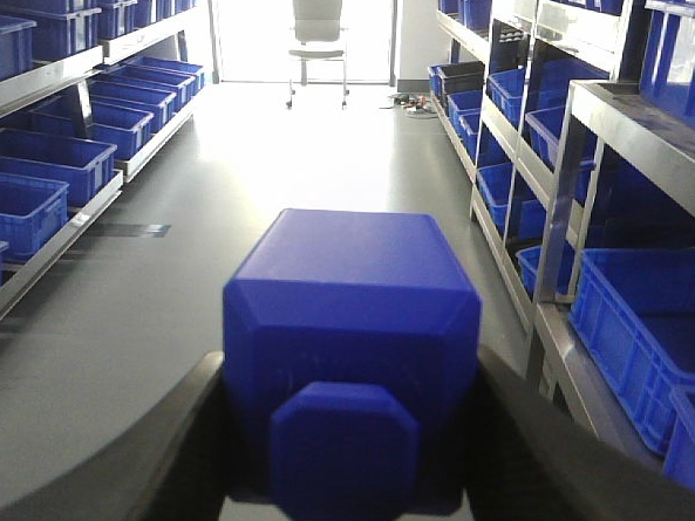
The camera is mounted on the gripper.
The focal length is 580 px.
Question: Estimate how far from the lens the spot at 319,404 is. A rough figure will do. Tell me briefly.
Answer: Maybe 3 inches.

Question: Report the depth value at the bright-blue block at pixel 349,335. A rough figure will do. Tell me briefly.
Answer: Approximately 4 inches.

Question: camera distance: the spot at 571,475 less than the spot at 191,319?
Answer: Yes

